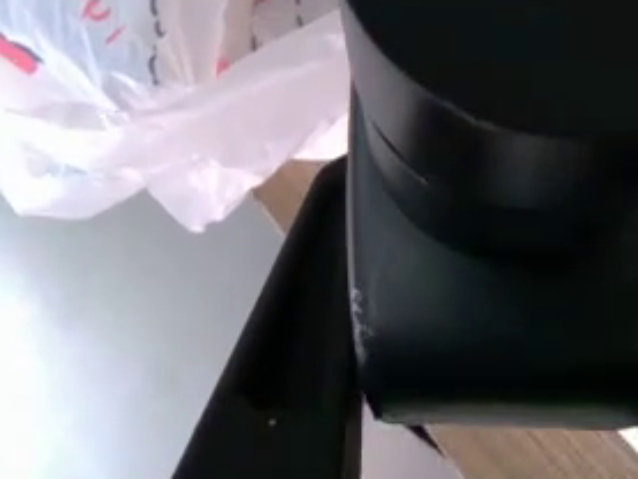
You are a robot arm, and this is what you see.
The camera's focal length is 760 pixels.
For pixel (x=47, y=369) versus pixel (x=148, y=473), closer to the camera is pixel (x=148, y=473).
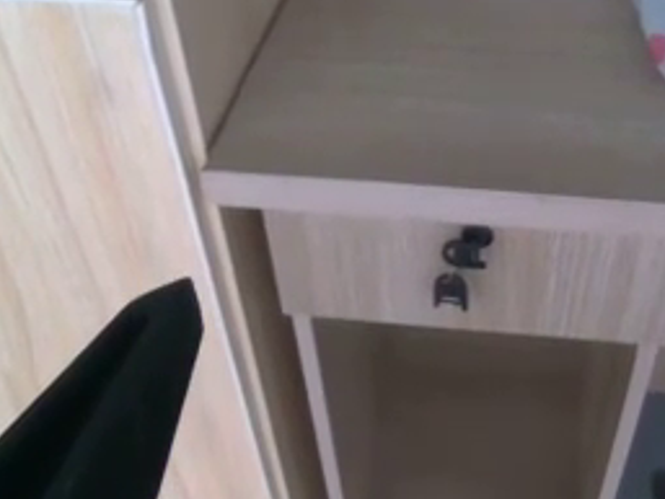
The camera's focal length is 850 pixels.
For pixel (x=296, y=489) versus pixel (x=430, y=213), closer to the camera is pixel (x=430, y=213).
